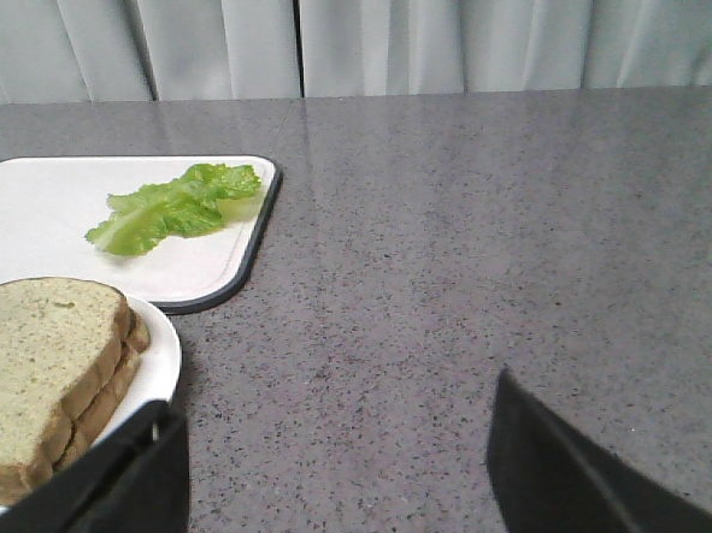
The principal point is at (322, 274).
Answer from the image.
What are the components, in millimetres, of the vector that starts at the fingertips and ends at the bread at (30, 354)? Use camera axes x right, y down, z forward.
[-163, 12, 212]
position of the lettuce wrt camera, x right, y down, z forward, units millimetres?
[-117, -55, 489]
